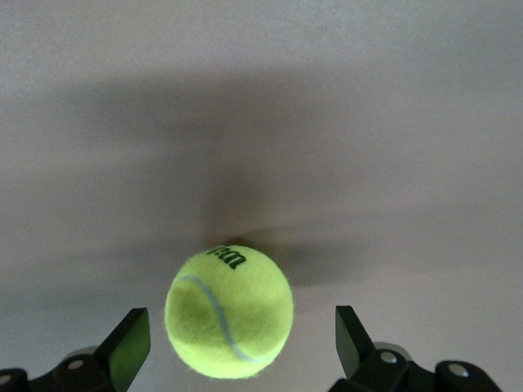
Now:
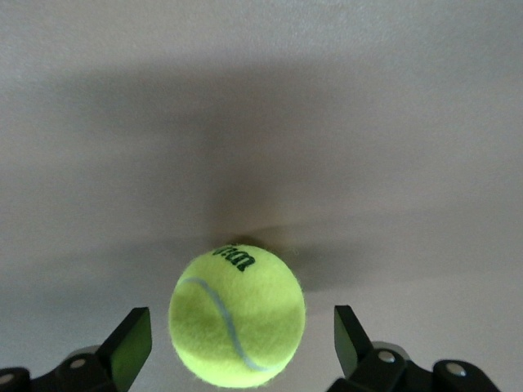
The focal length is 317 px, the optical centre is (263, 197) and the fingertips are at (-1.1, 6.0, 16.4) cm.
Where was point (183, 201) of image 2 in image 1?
[179, 204]
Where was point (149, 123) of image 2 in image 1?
[148, 131]
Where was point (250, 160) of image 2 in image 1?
[244, 165]
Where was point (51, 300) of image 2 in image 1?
[51, 300]
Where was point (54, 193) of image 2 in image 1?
[57, 196]
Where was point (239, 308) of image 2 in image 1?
[230, 302]
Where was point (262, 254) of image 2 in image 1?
[253, 253]
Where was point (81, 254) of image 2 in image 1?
[82, 254]
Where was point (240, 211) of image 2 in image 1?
[234, 213]
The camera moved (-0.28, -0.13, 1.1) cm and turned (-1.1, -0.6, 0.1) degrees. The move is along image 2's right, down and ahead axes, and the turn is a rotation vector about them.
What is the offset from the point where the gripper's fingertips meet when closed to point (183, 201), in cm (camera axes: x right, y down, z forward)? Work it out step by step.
Same point in image 1: (179, 204)
Lens distortion: small
With the camera's turn undone = (179, 204) rotated by (1.1, 0.6, -0.1) degrees = (183, 198)
Disparity in y = 198 - 201 = -3 px, too small to triangulate
Depth by eye ≈ 16.3 cm
Right of the camera = (x - centre x) * depth / focal length = (183 - 263) * 16.3 / 317 = -4.1 cm
Down from the camera = (y - centre y) * depth / focal length = (201 - 197) * 16.3 / 317 = 0.2 cm
From the fingertips = (right, down, depth) - fingertips = (-4.1, 0.2, 16.3) - (-1.1, 6.0, 16.4) = (-3.0, -5.8, -0.1) cm
Between the fingers? no
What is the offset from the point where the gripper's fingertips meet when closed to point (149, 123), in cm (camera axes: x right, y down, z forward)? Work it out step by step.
Same point in image 1: (148, 131)
Lens distortion: small
With the camera's turn undone = (148, 131) rotated by (1.1, 0.6, -0.1) degrees = (151, 125)
Disparity in x = 151 - 149 = 2 px, too small to triangulate
Depth by eye ≈ 14.7 cm
Right of the camera = (x - centre x) * depth / focal length = (149 - 263) * 14.7 / 317 = -5.3 cm
Down from the camera = (y - centre y) * depth / focal length = (123 - 197) * 14.7 / 317 = -3.4 cm
From the fingertips = (right, down, depth) - fingertips = (-5.3, -3.4, 14.7) - (-1.1, 6.0, 16.4) = (-4.2, -9.4, -1.7) cm
Between the fingers? no
